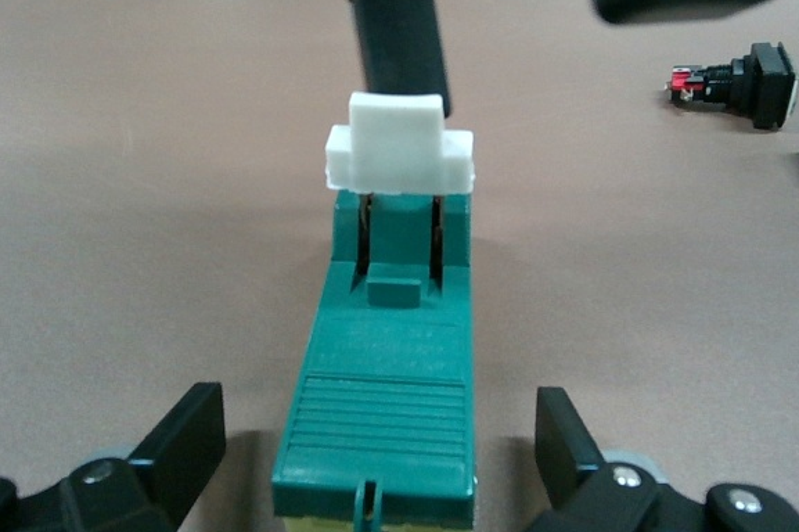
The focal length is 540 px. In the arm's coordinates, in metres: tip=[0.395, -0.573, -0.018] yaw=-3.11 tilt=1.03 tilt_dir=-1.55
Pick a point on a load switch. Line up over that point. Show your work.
Load switch: at (382, 349)
Where the gripper would land: (380, 418)
Gap right in the picture ≈ 0.002 m
Gap up in the picture ≈ -0.004 m
Picture right, in the arm's axes = (cos(yaw), sin(yaw)) = (cos(-3.11), sin(-3.11)) = (-1.000, -0.032)
Picture up, in the arm's axes = (-sin(yaw), cos(yaw)) = (0.032, -1.000)
Move = gap right × picture right + gap up × picture up = 0.002 × (-1.000, -0.032) + (-0.004) × (0.032, -1.000) = (-0.002, 0.004) m
Target = tip + move = (0.395, -0.573) + (-0.002, 0.004) = (0.393, -0.569) m
Distance to move = √((-0.002)² + 0.004²) = 0.004 m
Lined up to begin with (within 0.02 m)? 0.004 < 0.02, so yes
